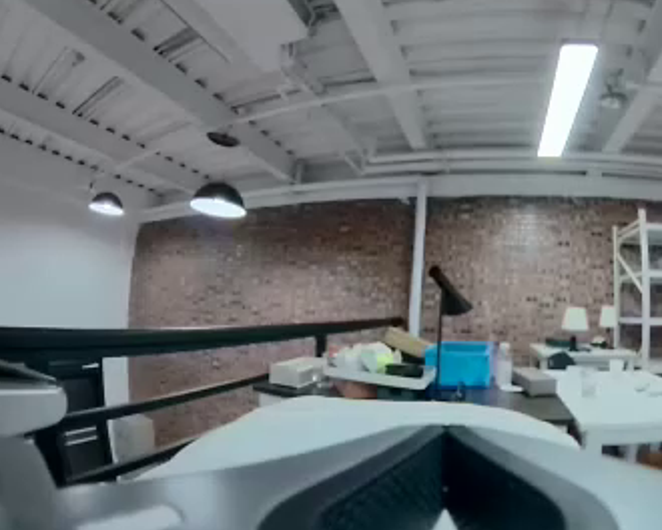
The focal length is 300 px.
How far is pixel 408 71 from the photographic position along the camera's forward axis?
2.20 meters

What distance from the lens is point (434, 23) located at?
5.578 ft

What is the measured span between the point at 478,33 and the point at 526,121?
46.03 inches

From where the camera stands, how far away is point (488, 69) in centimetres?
193.0

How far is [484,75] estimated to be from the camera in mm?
2006

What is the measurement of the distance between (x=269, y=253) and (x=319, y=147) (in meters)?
1.54

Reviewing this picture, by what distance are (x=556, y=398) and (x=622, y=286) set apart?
93.08 inches

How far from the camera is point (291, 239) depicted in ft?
13.60

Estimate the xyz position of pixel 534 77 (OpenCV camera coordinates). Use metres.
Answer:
(1.210, -1.276, 1.485)

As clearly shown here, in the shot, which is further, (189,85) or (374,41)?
(189,85)

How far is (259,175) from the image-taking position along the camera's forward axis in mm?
4742

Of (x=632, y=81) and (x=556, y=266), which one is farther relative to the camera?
(x=556, y=266)

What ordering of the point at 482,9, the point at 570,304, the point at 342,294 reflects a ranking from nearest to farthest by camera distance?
the point at 482,9 < the point at 570,304 < the point at 342,294

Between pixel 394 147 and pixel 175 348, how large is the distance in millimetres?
3123

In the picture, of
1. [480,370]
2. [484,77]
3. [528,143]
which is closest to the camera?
[480,370]

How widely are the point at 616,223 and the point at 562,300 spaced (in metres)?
1.05

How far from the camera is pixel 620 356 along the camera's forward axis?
5.009ft

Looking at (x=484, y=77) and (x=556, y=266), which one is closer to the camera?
(x=484, y=77)

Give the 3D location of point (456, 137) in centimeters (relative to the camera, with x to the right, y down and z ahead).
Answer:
(127.1, -141.5, 295.3)

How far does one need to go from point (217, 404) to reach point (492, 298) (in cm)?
411.6

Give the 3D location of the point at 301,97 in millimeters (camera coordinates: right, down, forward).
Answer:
(-333, -1498, 2679)

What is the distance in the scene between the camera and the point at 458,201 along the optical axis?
310.6 cm

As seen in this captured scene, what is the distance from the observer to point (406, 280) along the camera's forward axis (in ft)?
10.71
